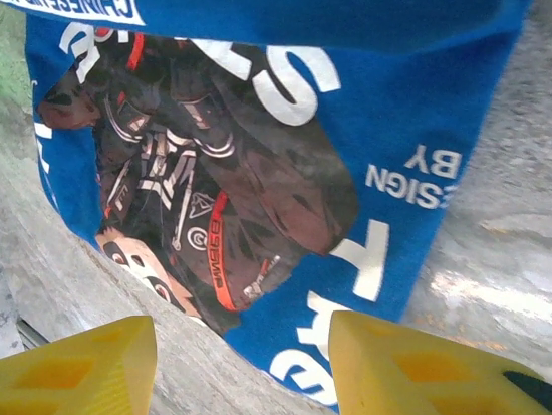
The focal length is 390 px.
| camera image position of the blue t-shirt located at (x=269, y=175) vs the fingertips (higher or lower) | higher |
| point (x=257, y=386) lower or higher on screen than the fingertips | lower |
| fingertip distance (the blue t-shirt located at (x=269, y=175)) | 0.064 meters |
